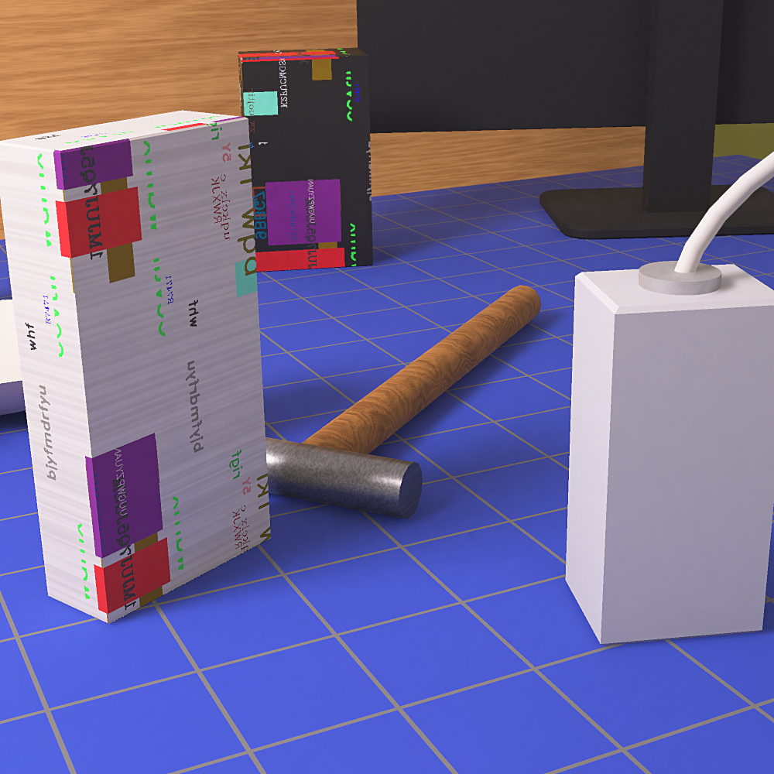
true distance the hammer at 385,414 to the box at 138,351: 200 millimetres
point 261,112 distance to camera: 987 millimetres
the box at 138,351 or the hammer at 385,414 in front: the box
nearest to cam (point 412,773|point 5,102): point 412,773
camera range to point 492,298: 948 millimetres
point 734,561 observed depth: 492 millimetres
